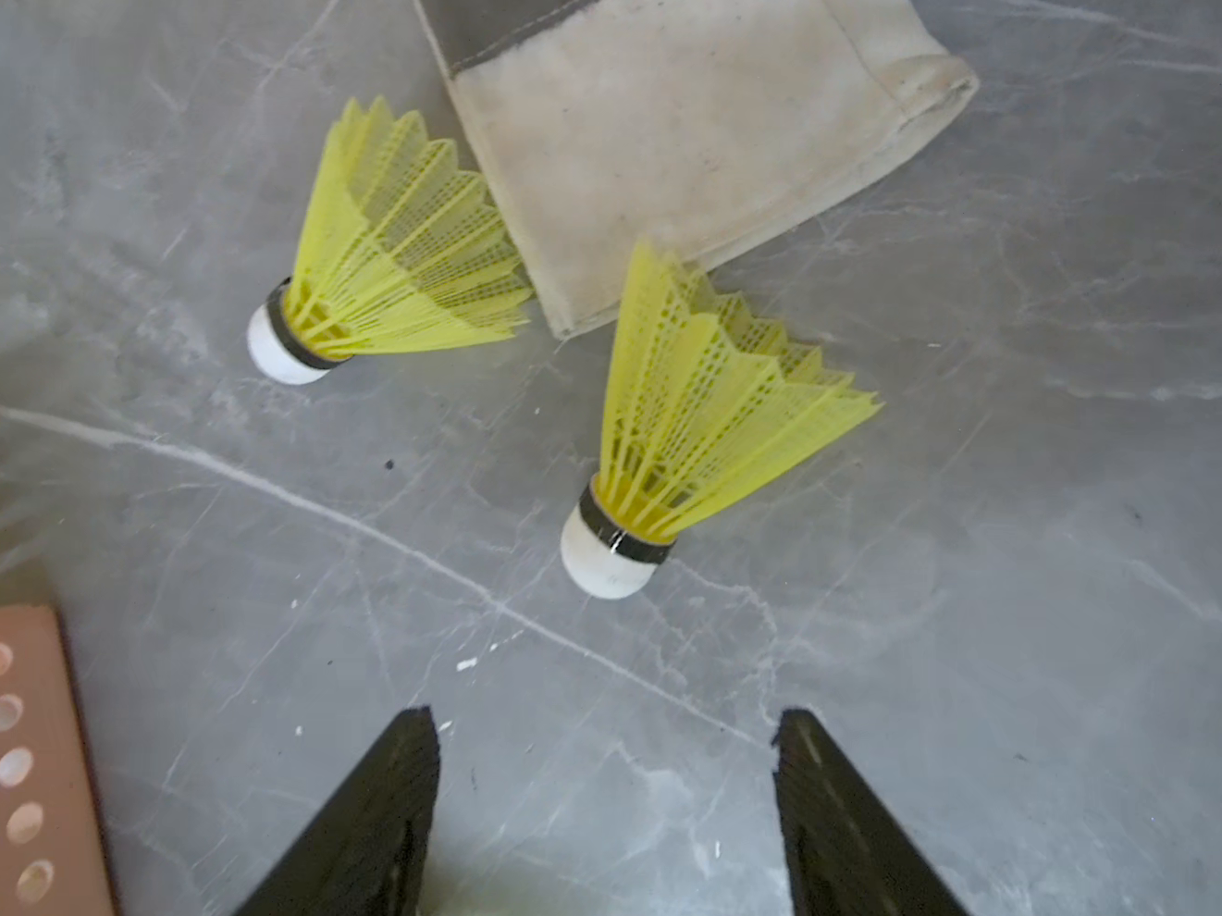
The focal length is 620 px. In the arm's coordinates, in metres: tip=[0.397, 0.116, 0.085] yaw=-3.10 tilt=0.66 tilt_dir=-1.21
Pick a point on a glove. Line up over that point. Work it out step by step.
Glove: pixel (653, 72)
Going straight down, the gripper lands at: (663, 637)
Error right in the image ≈ -0.001 m
Error up in the image ≈ 0.151 m
Image right, in the arm's axes = (cos(yaw), sin(yaw)) = (cos(-3.10), sin(-3.10)) = (-0.999, -0.042)
Image up, in the arm's axes = (-sin(yaw), cos(yaw)) = (0.042, -0.999)
Move = error right * image right + error up * image up = -0.001 * (-0.999, -0.042) + 0.151 * (0.042, -0.999) = (0.007, -0.151) m
Target = tip + move = (0.397, 0.116) + (0.007, -0.151) = (0.404, -0.035) m
Distance to move = sqrt(0.007^2 + (-0.151)^2) = 0.151 m
Lined up before the move (within 0.02 m)? 0.151 >= 0.02, so no
